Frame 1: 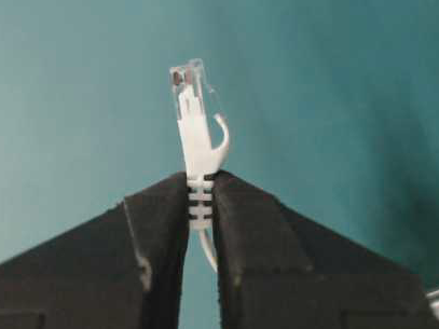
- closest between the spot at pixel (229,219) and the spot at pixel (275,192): The spot at pixel (229,219)
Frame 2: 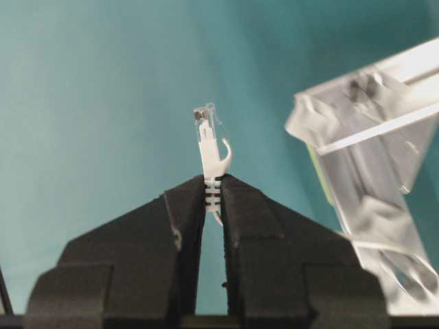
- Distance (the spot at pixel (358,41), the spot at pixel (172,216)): 0.174 m
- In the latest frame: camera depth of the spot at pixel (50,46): 0.266 m
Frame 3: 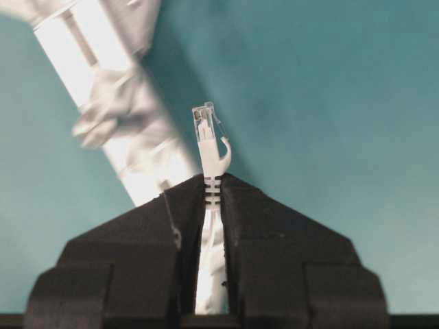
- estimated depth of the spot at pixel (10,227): 0.233 m
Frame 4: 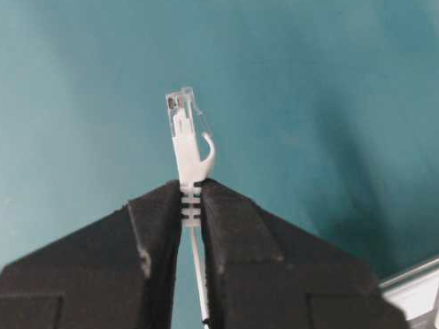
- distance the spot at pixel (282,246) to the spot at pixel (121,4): 0.174 m
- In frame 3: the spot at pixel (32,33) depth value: 0.224 m
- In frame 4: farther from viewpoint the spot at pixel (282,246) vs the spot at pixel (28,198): The spot at pixel (28,198)
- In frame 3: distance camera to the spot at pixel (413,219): 0.230 m
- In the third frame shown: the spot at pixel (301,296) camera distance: 0.074 m
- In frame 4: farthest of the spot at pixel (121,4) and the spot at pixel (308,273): The spot at pixel (121,4)
